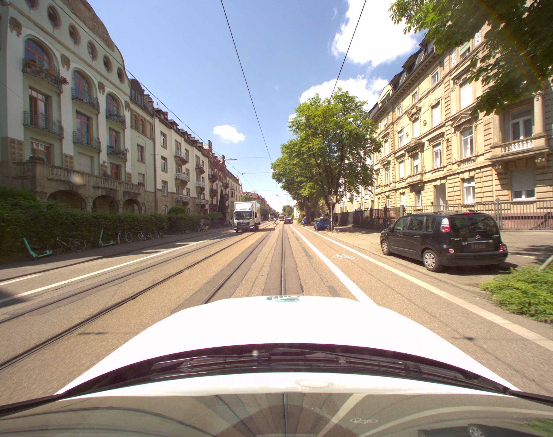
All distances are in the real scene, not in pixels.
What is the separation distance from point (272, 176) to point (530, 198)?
30707mm

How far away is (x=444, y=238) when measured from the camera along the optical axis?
17.6 ft

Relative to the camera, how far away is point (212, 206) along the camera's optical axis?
50.8 m

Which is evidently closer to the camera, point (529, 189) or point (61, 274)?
point (61, 274)

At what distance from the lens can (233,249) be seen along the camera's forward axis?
10343 millimetres

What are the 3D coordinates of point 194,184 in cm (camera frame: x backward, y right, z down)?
(-3966, -1653, -626)

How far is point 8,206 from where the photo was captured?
8.66 meters

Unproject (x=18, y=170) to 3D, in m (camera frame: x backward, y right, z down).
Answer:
(-12.93, -16.35, -2.90)

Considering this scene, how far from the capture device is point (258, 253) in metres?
8.79

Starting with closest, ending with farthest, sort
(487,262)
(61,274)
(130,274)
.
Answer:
(487,262)
(130,274)
(61,274)

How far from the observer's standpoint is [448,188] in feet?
60.1

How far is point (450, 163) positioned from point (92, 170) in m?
31.6

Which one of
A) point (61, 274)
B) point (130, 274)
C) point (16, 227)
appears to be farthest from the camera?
point (16, 227)

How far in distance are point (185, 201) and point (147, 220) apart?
17.5 meters

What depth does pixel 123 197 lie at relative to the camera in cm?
1968

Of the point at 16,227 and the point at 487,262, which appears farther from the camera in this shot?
the point at 16,227

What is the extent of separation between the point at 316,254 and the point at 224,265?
12.1 feet

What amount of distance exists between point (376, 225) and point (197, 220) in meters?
21.0

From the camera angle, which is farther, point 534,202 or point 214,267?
point 534,202

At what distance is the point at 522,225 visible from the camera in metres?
13.2

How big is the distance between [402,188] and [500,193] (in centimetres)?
1157

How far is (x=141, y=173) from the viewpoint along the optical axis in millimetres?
25372

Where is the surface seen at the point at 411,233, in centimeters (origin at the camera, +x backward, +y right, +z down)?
(-652, 413, 49)
